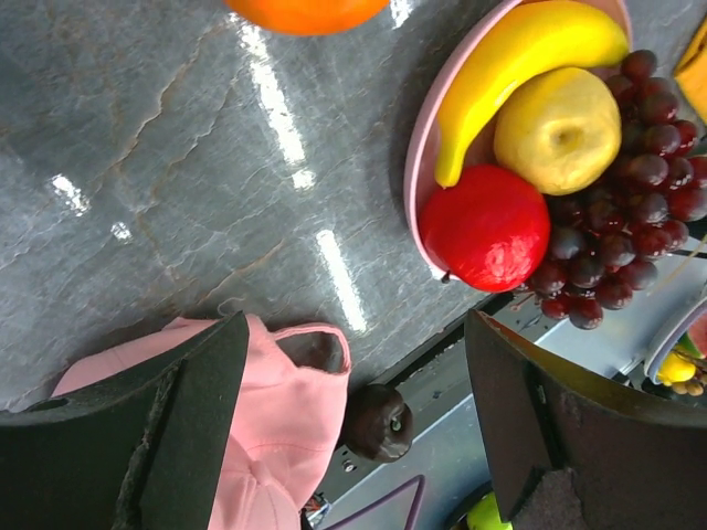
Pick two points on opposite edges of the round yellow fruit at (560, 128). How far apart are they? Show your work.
Real size ≈ 6.7 cm
Endpoints: (526, 179), (596, 77)
Apparent size = √((596 - 526)² + (179 - 77)²) = 124 px
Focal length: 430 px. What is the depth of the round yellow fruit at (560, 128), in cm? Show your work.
Distance = focal length × real size / apparent size = 430 × 6.7 / 124 = 23.2 cm
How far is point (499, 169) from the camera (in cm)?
25.6
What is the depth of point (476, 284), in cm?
25.9
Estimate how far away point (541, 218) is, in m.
0.251
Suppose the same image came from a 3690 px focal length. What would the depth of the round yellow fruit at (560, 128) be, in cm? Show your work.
Distance = focal length × real size / apparent size = 3690 × 6.7 / 124 = 199.4 cm
